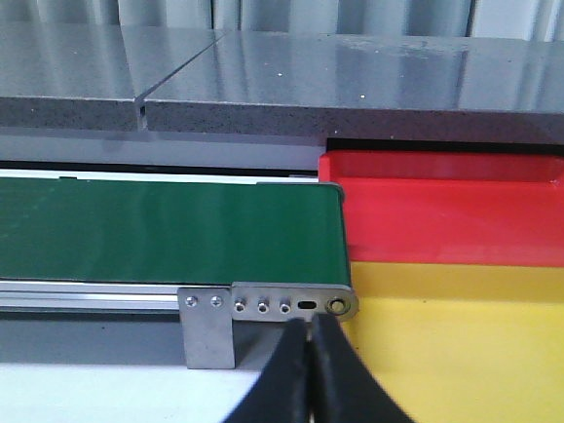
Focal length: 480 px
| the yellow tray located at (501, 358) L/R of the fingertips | Right. |
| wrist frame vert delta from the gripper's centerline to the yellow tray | Down by 14.0 cm. |
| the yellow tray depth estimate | 34.4 cm. |
